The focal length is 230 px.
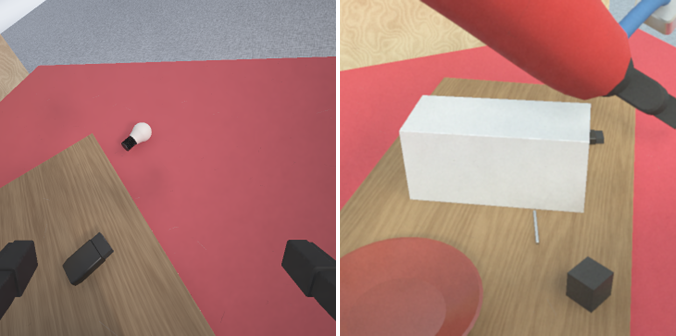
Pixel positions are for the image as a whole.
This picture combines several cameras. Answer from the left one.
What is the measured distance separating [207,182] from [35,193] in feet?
0.675

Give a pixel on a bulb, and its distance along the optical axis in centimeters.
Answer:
(137, 135), 26.3 centimeters

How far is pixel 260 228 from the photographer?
201 millimetres

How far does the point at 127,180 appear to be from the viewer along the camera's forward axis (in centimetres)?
25.1

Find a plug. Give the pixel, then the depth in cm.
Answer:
(87, 259), 19.2 cm

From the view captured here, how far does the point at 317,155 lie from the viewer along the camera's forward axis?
0.232 m

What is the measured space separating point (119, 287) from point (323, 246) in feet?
0.519

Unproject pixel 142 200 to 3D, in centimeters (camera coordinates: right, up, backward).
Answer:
(-2.9, -3.3, -23.3)

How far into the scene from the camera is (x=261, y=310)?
170 millimetres

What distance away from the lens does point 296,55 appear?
1.546 meters

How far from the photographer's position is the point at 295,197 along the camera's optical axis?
0.212 m

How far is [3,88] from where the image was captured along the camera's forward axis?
495 mm

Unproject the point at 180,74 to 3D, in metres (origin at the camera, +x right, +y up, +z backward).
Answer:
(0.016, 0.146, -0.350)

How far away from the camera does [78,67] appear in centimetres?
44.1
